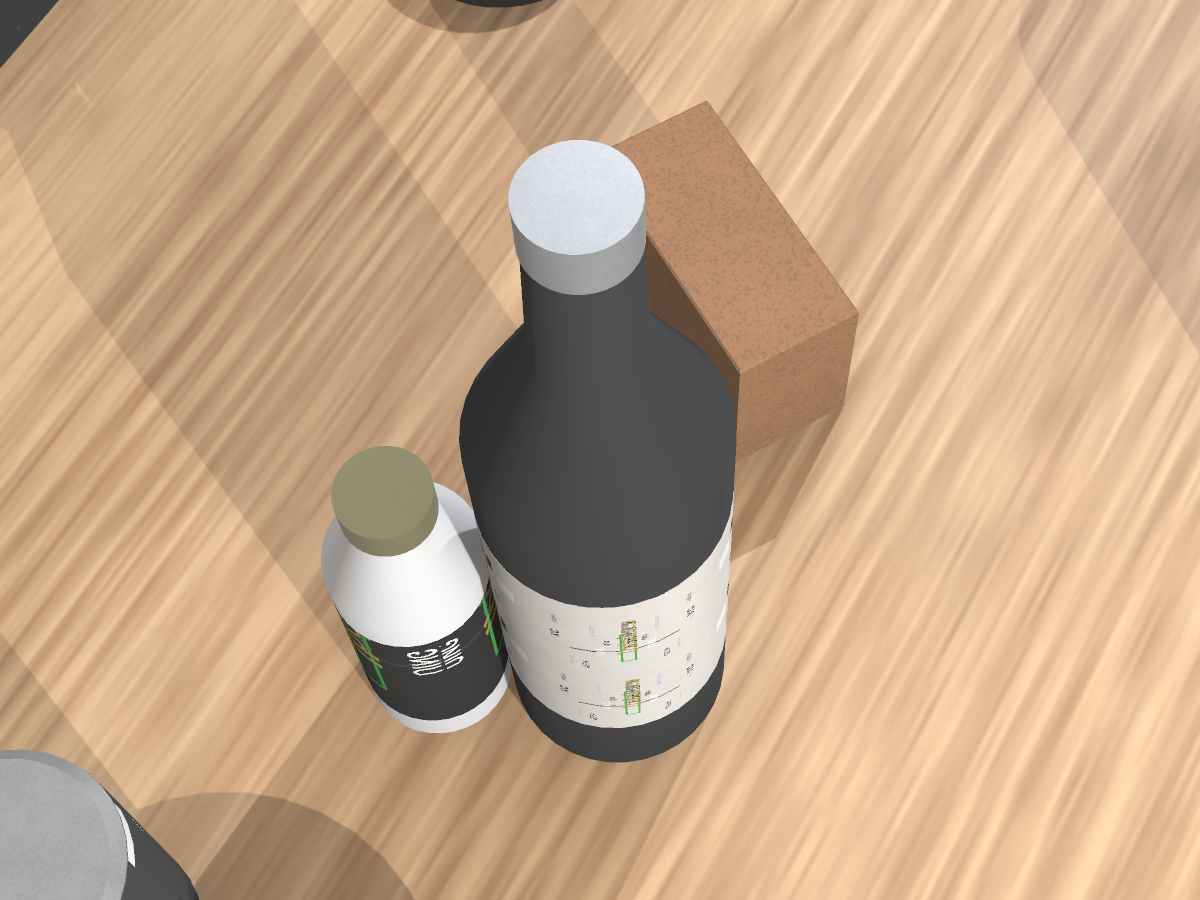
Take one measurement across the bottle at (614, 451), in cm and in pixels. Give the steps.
Actual size ≈ 7.4 cm
Endpoints: (459, 444), (735, 458)
Size in pixels = √((735 - 459)² + (458 - 444)²) = 276 px
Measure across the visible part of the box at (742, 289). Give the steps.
Actual size ≈ 12.5 cm
Endpoints: (653, 127), (815, 420)
Size in pixels = √((815 - 653)² + (420 - 127)²) = 335 px
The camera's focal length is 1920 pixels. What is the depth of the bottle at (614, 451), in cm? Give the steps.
Distance from the camera = focal length × actual size / size in pixels = 1920 × 7.4 / 276 = 51.5 cm
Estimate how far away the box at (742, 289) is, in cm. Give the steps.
Distance from the camera = focal length × actual size / size in pixels = 1920 × 12.5 / 335 = 71.6 cm
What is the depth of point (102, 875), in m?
0.553
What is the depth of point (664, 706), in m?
0.631
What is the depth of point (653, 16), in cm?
81.7
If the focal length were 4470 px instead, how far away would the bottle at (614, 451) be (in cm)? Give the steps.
Distance from the camera = focal length × actual size / size in pixels = 4470 × 7.4 / 276 = 119.8 cm
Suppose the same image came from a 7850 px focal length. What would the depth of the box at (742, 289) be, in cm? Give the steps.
Distance from the camera = focal length × actual size / size in pixels = 7850 × 12.5 / 335 = 292.9 cm
